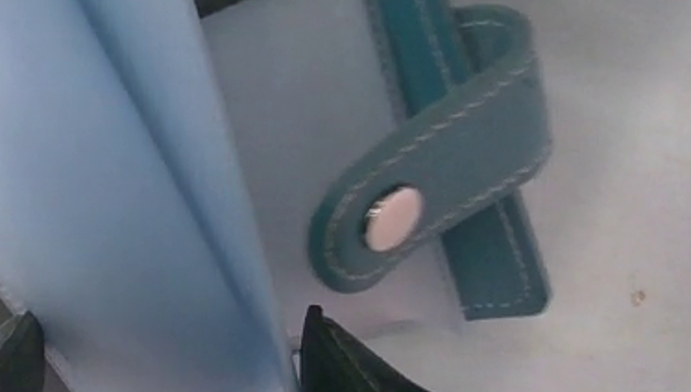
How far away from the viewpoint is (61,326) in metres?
0.137

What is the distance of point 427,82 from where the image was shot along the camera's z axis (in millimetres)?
127

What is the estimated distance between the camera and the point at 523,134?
118mm

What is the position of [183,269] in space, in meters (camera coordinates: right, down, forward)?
(-0.030, 0.013, 0.145)

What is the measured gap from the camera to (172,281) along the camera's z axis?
0.144 metres

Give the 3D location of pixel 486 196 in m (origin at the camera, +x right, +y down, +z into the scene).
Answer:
(0.019, 0.000, 0.117)

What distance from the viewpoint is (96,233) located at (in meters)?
0.133

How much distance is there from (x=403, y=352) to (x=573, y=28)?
3.17 inches

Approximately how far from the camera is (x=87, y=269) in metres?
0.135

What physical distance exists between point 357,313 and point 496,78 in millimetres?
76

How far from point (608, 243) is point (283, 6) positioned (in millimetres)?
110

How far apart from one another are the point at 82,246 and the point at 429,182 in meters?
0.062

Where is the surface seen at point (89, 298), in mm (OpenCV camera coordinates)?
(-46, 18, 137)

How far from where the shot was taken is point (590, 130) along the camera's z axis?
0.643 ft

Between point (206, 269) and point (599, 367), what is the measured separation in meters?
0.119

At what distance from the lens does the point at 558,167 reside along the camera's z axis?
0.196m

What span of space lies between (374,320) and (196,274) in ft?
0.158

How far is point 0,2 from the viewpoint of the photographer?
0.368 ft
